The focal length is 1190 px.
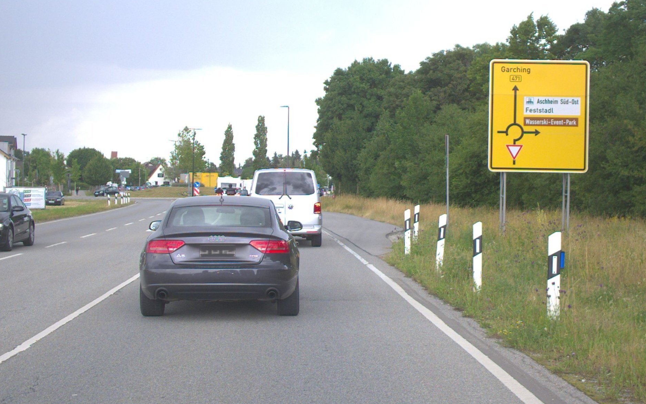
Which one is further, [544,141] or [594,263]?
[544,141]

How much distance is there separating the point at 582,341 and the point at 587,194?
36.3 m

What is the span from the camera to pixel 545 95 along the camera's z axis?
31.1 meters

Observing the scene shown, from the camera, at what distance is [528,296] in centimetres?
1546

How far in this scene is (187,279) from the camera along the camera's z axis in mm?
12612

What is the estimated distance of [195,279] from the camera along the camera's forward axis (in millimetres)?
12650

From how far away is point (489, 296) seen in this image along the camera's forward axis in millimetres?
15030

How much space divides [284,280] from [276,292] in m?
0.16

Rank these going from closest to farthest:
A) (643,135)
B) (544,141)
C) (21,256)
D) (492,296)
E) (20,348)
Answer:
(20,348), (492,296), (21,256), (544,141), (643,135)

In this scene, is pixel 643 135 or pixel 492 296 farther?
pixel 643 135

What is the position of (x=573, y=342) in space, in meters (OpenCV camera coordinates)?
(2.39, 1.33, 11.33)

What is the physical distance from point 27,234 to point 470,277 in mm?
14682

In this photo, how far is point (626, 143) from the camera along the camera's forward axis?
42.6 m

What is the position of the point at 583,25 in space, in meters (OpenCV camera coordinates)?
(17.01, -11.49, 77.51)

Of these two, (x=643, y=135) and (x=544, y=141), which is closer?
(x=544, y=141)

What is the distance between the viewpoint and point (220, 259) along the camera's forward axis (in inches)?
500

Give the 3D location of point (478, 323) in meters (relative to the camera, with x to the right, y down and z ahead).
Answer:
(1.74, 1.35, 13.27)

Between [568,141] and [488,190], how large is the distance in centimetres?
3067

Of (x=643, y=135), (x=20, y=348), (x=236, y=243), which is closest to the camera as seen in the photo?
(x=20, y=348)

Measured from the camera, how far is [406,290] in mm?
17417

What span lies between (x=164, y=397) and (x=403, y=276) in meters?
11.8

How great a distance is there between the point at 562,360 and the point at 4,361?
188 inches

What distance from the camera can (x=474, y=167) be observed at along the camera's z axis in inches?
2411
